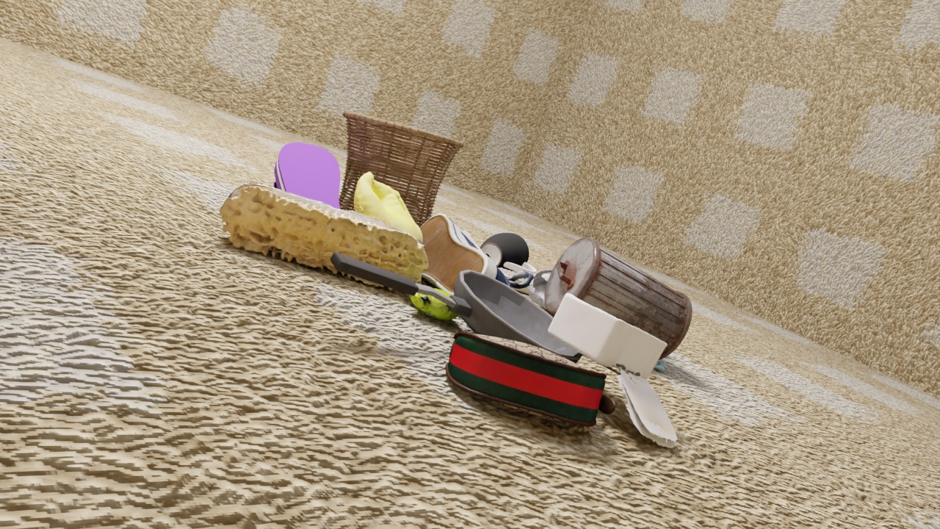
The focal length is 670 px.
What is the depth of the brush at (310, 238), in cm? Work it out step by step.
Edges: (219, 209), (427, 264)
Physical span across the view ≈ 27.8 cm
Span in pixels = √((427 - 219)² + (264 - 209)²) = 215 px
Depth = focal length × physical span / span in pixels = 670 × 27.8 / 215 = 86.6 cm
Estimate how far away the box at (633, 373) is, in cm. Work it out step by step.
Edges: (557, 307), (677, 439)
Physical span across the view ≈ 19.5 cm
Span in pixels = √((677 - 557)² + (439 - 307)²) = 178 px
Depth = focal length × physical span / span in pixels = 670 × 19.5 / 178 = 73.4 cm
